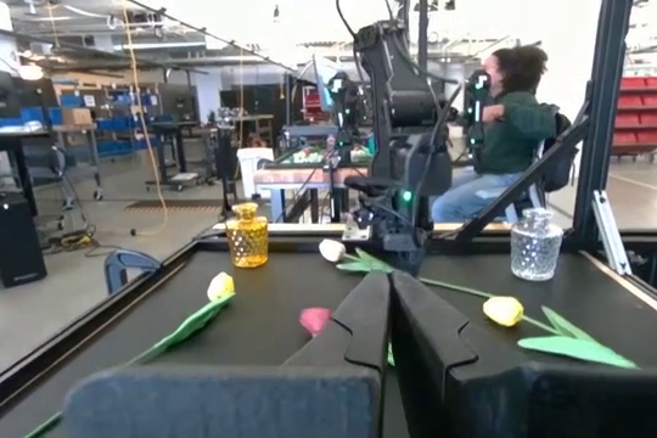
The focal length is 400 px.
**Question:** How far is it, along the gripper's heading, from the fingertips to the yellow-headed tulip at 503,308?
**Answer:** 12.5 inches forward.

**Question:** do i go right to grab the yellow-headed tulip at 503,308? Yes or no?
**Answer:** Yes.

